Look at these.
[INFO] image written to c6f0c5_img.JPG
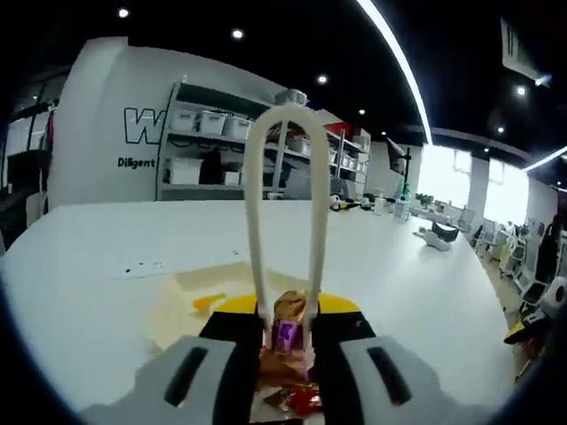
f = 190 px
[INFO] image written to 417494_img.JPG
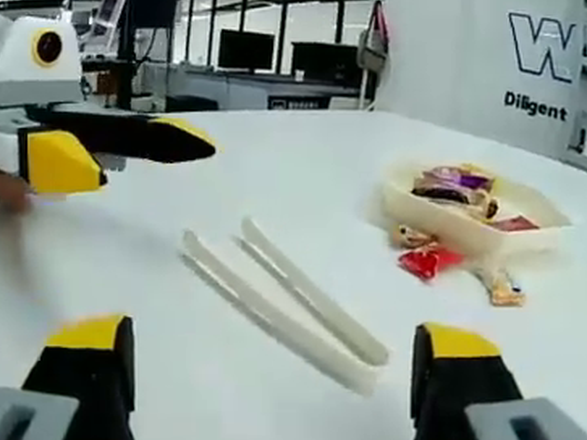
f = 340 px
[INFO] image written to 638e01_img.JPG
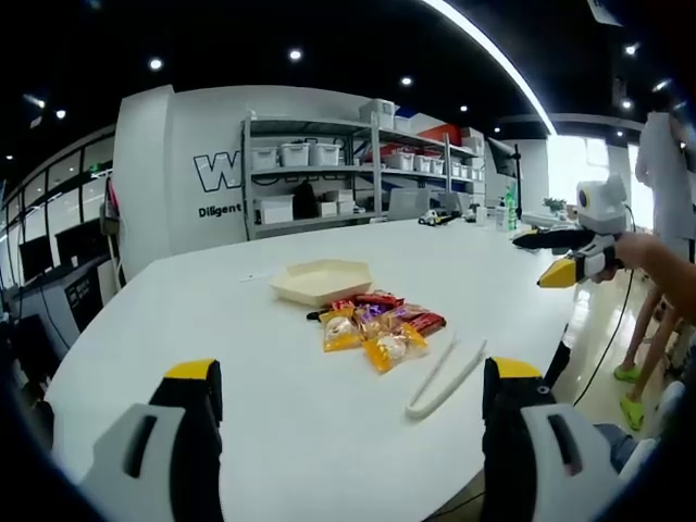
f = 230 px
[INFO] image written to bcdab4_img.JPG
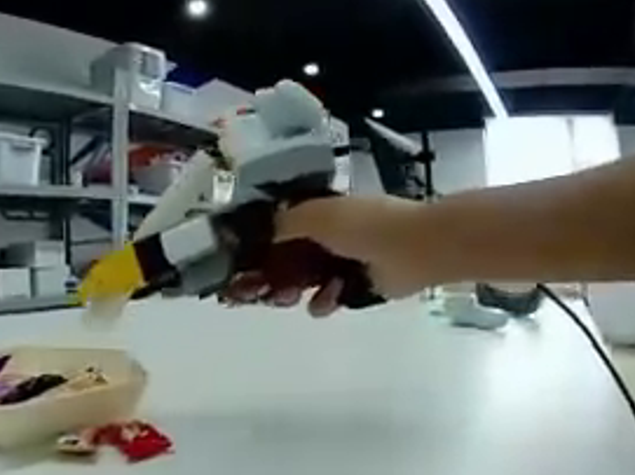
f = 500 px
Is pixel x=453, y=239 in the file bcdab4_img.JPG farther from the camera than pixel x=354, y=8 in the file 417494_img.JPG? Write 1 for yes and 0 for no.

0

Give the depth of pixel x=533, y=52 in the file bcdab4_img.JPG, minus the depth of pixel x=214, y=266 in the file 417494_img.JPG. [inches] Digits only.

162.9

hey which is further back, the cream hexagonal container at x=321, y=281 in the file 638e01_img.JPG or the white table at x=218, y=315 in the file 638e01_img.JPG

cream hexagonal container

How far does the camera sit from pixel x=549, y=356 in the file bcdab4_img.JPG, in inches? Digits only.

23.3

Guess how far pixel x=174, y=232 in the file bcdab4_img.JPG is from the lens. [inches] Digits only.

11.5

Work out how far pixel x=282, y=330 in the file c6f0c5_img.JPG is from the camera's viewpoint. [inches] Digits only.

3.9

